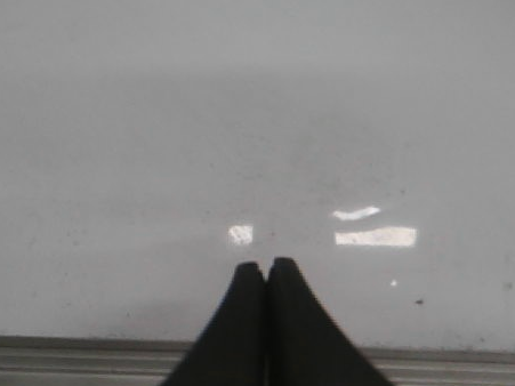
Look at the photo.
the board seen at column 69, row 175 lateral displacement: 6 centimetres left
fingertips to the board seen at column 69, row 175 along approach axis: 6 centimetres
